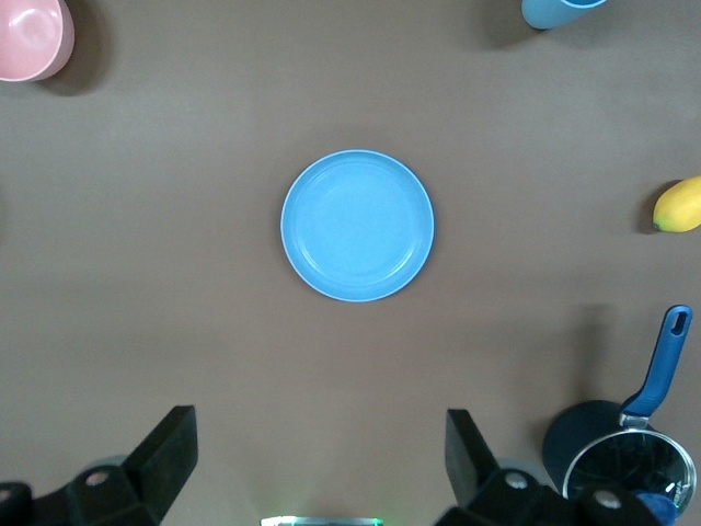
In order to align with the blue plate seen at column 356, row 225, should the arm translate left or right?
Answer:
right
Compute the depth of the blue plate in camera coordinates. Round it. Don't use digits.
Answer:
fifty-six centimetres
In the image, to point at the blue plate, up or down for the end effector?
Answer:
up
